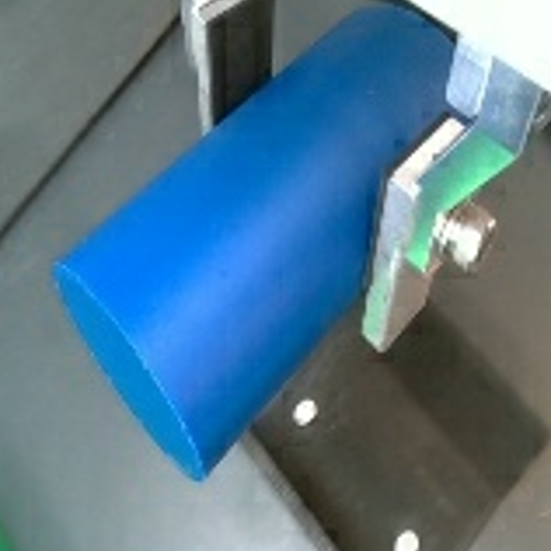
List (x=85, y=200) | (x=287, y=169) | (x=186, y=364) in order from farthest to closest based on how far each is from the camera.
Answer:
(x=85, y=200)
(x=287, y=169)
(x=186, y=364)

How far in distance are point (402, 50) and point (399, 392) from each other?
176 millimetres

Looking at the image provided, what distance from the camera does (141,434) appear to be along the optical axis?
33.3 centimetres

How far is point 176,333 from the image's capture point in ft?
0.358

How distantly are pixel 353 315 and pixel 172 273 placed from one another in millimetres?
215

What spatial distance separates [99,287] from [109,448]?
0.246m

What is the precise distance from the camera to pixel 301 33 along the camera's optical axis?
0.391 meters

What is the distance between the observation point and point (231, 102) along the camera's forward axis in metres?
0.159

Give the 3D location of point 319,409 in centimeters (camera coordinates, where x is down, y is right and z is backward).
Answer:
(5.7, 2.5, -30.7)

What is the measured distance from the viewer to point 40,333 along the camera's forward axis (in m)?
0.369

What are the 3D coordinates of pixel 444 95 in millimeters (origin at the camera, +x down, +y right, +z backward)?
(-36, 45, -150)

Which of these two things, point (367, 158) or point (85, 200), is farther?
point (85, 200)

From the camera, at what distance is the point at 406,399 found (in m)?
0.298

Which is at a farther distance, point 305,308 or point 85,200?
point 85,200

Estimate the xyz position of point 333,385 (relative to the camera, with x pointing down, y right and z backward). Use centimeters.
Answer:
(4.7, 3.3, -30.9)

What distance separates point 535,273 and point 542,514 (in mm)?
100

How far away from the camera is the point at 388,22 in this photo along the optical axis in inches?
6.41

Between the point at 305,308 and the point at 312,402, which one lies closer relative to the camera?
the point at 305,308

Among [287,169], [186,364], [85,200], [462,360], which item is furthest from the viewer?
[85,200]

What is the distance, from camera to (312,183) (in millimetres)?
130

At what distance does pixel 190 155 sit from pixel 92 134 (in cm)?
29.6

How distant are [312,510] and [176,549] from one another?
83 mm

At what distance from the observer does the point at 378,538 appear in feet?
0.921
